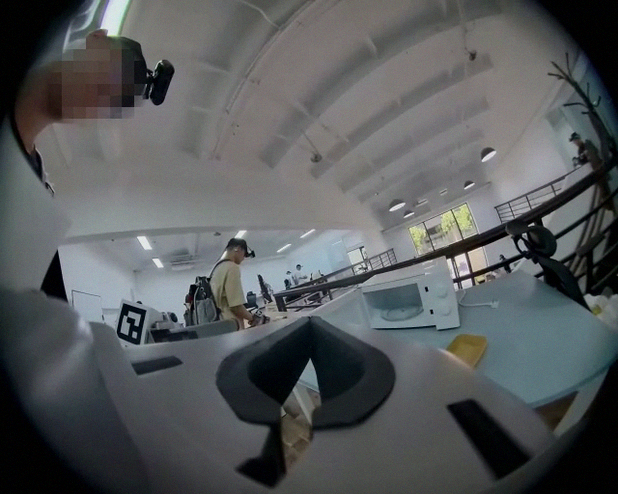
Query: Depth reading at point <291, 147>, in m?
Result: 2.47 m
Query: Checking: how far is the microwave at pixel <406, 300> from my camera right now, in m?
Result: 0.76 m
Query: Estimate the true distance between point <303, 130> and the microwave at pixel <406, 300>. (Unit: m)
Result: 2.86 m
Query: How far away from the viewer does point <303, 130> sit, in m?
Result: 2.19 m
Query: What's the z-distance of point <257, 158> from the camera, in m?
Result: 2.66 m
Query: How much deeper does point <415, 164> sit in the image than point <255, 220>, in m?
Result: 1.49 m
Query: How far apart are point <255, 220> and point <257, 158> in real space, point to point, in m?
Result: 1.41 m
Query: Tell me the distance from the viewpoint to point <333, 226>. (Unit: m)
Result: 3.93 m
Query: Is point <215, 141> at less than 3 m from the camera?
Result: yes
